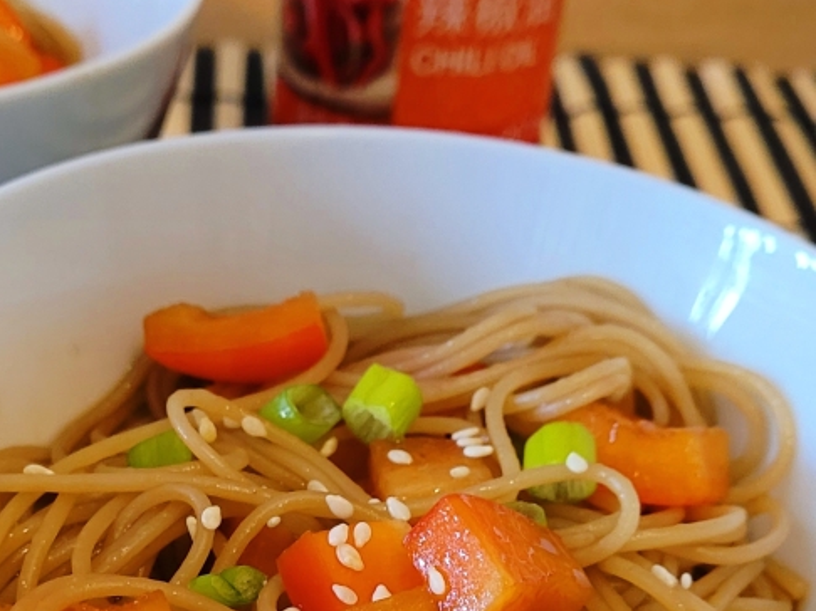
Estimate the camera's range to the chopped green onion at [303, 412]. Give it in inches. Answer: 9.8 inches
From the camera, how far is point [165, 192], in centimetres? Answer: 26.0 centimetres
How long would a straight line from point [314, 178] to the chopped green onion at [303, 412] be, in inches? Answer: 1.5 inches
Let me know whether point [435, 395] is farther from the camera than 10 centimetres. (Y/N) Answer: Y
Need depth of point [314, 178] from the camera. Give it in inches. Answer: 10.5 inches
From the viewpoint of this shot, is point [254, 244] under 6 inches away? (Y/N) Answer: N
